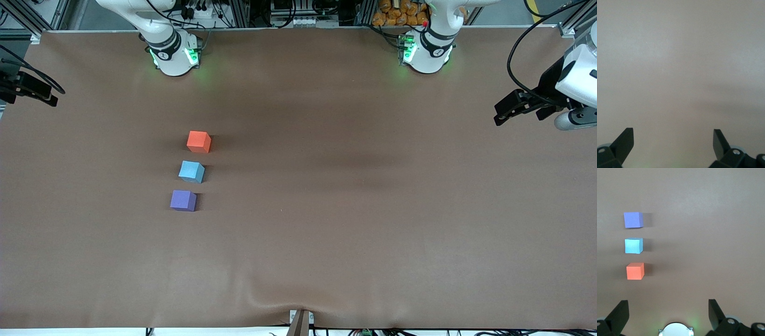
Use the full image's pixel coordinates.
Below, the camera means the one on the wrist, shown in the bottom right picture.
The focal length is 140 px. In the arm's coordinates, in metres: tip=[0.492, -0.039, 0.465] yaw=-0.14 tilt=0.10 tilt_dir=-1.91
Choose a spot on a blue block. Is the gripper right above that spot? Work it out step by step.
Blue block: pixel (633, 245)
Going straight down, the gripper lands at: (676, 243)
Offset right in the picture ≈ -0.176 m
Offset up in the picture ≈ 0.000 m
Picture right, in the arm's axes = (cos(yaw), sin(yaw)) = (cos(-0.14), sin(-0.14)) = (0.990, -0.140)
Picture up, in the arm's axes = (-sin(yaw), cos(yaw)) = (0.140, 0.990)
Move = offset right × picture right + offset up × picture up = -0.176 × (0.990, -0.140) + 0.000 × (0.140, 0.990) = (-0.174, 0.025) m
Goal = tip + move = (0.492, -0.039) + (-0.174, 0.025) = (0.318, -0.014) m
Distance to move = √((-0.174)² + 0.025²) = 0.176 m
Lined up (within 0.02 m)? 0.176 ≥ 0.02, so no
